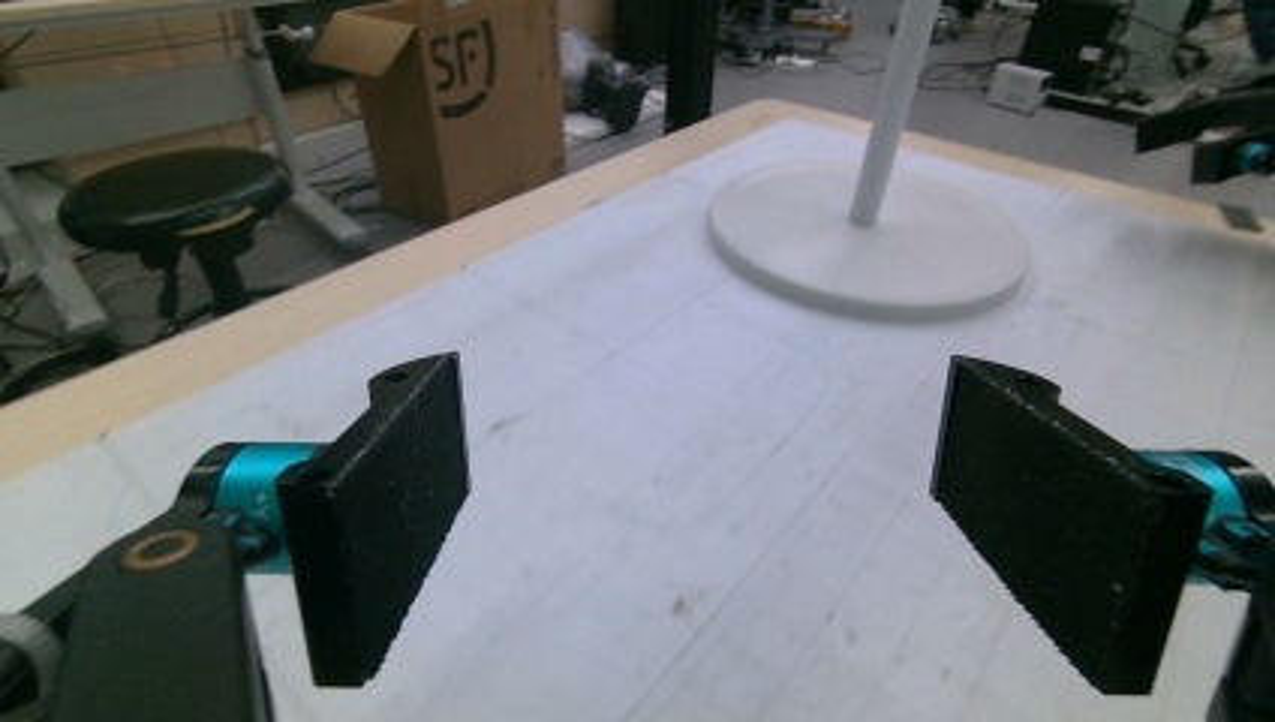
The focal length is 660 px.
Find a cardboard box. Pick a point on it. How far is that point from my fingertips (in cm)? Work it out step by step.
Where the fingertips would meet: pixel (693, 404), depth ≈ 11.4 cm
Cardboard box: pixel (449, 61), depth ≈ 157.4 cm
Ahead = object depth - fingertip depth = 157.4 - 11.4 = 146.0 cm
Right of the fingertips ≈ -46.6 cm
Down from the fingertips ≈ -73.3 cm
Total distance = sqrt(ahead^2 + right^2 + down^2) = sqrt(146.0^2 + (-46.6)^2 + (-73.3)^2) = 169.9 cm
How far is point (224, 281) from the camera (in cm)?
108.4
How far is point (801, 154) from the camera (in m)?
0.581
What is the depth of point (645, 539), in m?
0.251
